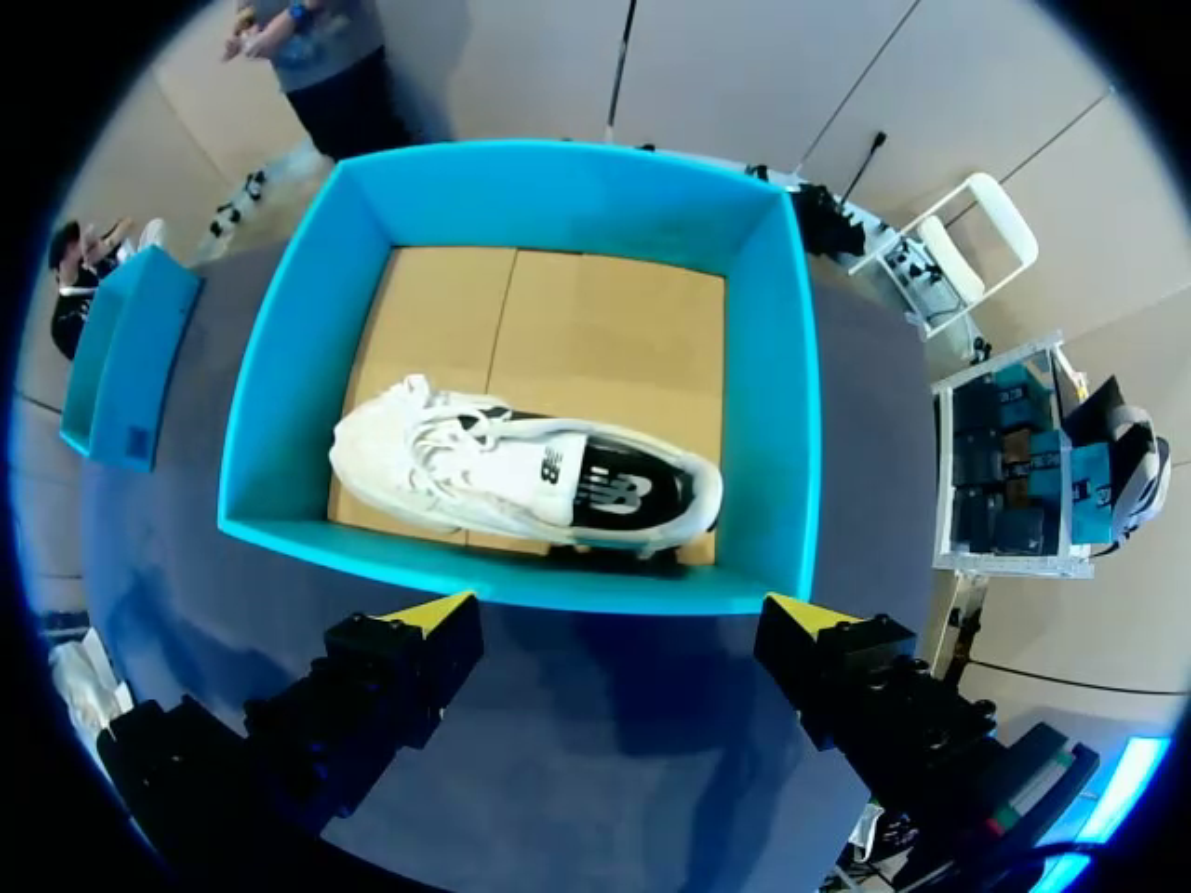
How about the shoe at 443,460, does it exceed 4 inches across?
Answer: no
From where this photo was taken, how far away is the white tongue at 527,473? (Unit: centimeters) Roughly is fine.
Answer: about 22 centimeters
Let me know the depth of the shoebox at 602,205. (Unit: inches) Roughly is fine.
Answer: about 11 inches
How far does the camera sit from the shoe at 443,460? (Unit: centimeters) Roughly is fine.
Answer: about 22 centimeters
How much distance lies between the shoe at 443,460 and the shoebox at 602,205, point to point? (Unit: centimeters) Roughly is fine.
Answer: about 24 centimeters
